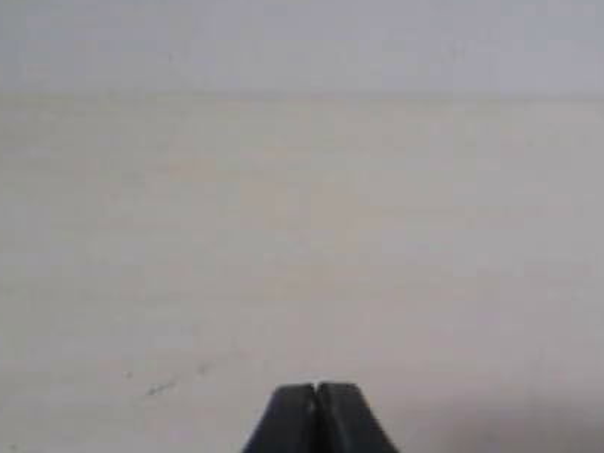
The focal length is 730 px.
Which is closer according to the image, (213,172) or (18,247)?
(18,247)

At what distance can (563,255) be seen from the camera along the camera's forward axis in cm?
48.6

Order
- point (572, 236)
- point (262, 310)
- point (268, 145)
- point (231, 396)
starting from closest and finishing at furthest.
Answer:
point (231, 396) < point (262, 310) < point (572, 236) < point (268, 145)

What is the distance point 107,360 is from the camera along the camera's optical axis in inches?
14.89

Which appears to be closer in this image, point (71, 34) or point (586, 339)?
point (586, 339)

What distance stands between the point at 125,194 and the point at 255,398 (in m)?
0.214

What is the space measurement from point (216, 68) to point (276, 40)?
2.24 inches

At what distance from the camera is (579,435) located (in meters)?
0.355

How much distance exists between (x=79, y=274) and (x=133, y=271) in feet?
0.104

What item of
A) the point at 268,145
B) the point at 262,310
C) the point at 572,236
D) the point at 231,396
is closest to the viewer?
the point at 231,396

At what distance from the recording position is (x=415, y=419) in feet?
1.173

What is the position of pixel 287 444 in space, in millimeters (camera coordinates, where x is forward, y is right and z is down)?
(93, -2, 28)

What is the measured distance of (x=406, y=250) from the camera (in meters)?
0.479

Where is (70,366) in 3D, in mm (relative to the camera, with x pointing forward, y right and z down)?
(374, -118, 72)

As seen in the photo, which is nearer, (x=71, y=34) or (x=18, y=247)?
(x=18, y=247)

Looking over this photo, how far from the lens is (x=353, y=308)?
42.6 centimetres

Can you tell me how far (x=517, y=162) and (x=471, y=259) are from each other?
0.153 metres

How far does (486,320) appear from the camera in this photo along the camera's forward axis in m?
0.425

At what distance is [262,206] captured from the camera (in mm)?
515

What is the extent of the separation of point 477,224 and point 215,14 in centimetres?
27.6

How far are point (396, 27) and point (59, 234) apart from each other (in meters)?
0.329

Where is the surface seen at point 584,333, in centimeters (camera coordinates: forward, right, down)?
(42.0, 16.3, 6.2)

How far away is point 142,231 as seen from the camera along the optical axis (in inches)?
18.89
